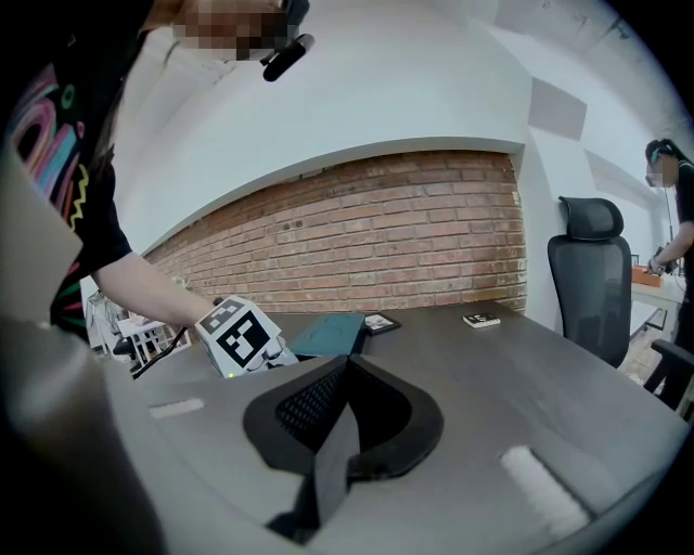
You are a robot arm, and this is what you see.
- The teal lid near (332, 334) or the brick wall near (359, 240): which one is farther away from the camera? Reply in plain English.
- It would be the brick wall.
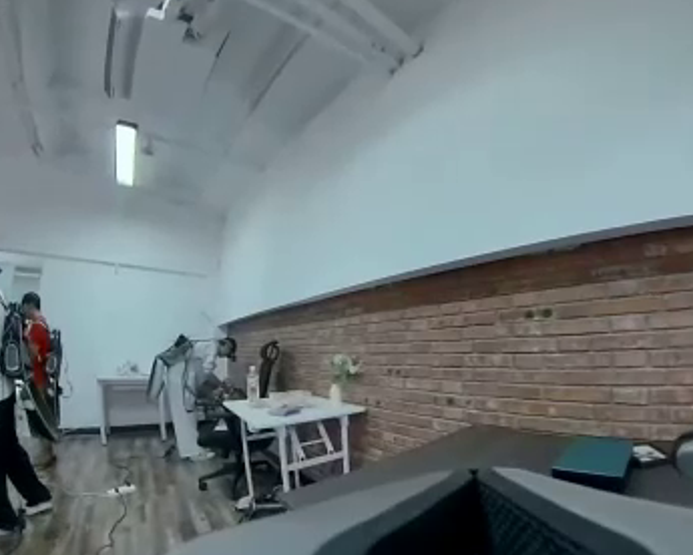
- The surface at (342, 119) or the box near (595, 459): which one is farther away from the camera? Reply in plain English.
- It would be the surface at (342, 119).
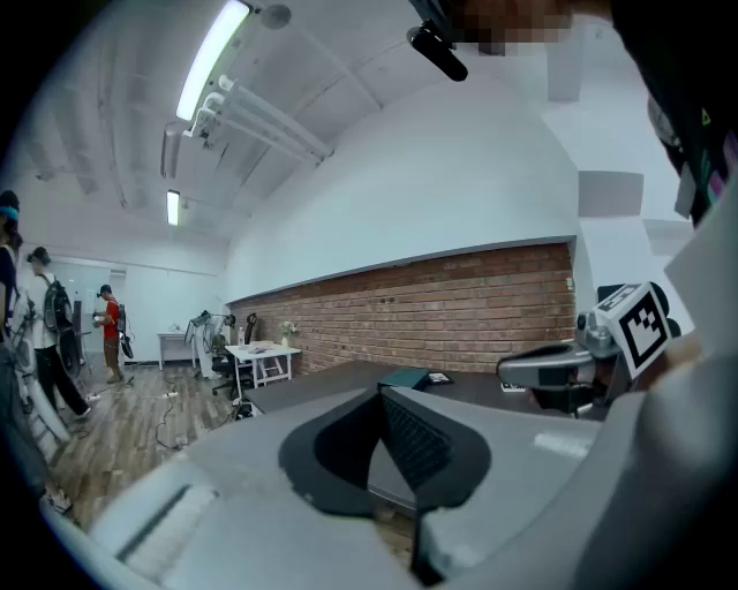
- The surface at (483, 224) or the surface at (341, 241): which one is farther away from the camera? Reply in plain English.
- It would be the surface at (341, 241).
